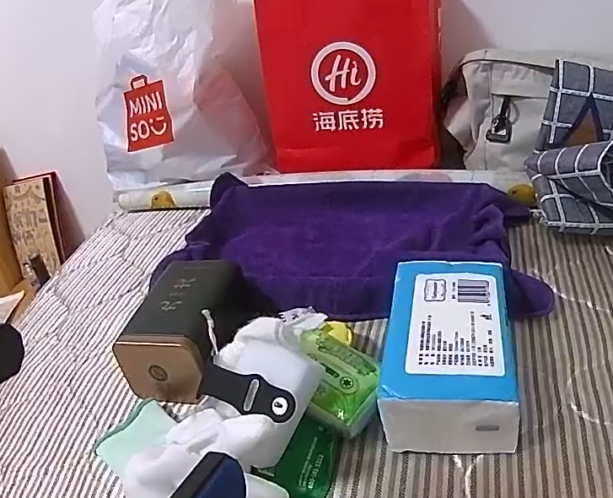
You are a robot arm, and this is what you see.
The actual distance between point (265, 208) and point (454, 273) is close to 32.0 centimeters.
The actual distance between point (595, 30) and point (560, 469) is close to 63.3 centimeters.
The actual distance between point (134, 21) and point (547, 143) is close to 58.4 centimeters.
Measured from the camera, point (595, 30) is 62.9 centimeters away.
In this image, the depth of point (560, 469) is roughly 29.4 centimeters.
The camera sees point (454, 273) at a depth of 40.2 centimeters.
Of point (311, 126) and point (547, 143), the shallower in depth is point (547, 143).
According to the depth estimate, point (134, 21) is 66.1 centimeters from the camera.
